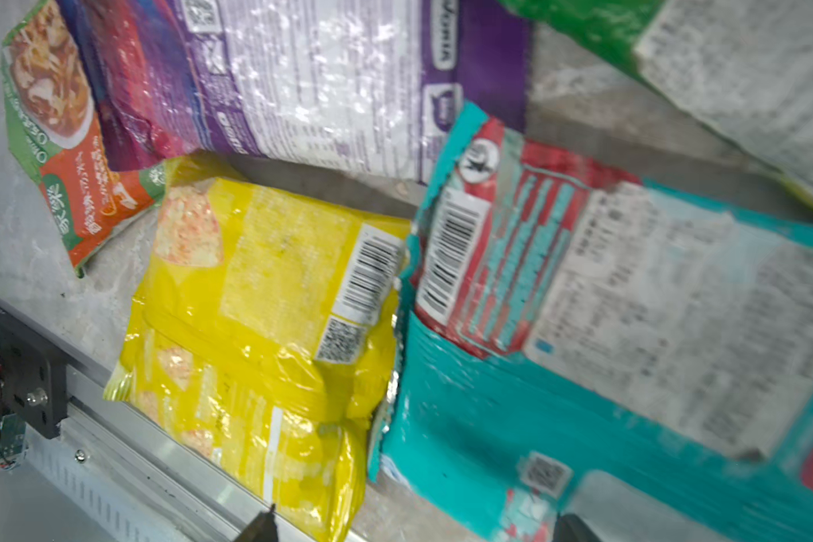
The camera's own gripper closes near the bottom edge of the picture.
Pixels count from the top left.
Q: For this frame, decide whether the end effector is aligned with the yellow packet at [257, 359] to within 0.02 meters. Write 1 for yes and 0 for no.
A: 0
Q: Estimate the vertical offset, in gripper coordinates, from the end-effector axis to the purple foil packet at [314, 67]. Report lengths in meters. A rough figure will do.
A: Up by 0.10 meters.
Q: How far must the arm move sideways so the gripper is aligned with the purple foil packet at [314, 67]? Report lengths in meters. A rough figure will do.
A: Left by 0.03 meters.
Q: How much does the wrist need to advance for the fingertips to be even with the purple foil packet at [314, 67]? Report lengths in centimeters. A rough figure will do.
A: Approximately 8 centimeters.
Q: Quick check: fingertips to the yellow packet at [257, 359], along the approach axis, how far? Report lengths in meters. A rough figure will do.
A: Approximately 0.06 meters.
